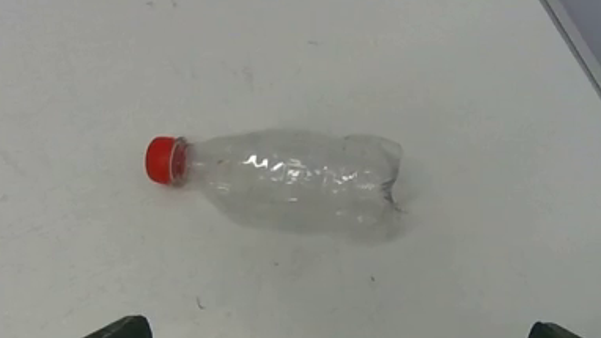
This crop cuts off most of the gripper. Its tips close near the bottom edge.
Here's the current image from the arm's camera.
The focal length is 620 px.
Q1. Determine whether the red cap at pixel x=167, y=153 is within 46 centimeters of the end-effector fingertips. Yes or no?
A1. yes

